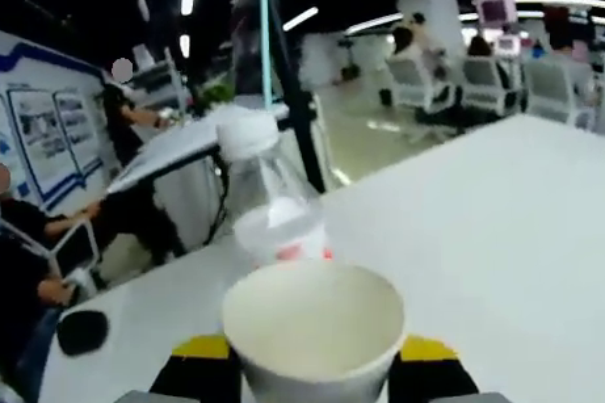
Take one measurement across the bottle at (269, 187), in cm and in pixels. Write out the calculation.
Physical size: about 4.7 cm
Edges: (226, 197), (305, 180)
Size in pixels = sqrt((305 - 226)^2 + (197 - 180)^2) = 81 px
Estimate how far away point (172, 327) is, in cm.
25.6
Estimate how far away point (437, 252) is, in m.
0.268
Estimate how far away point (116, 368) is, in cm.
20.9
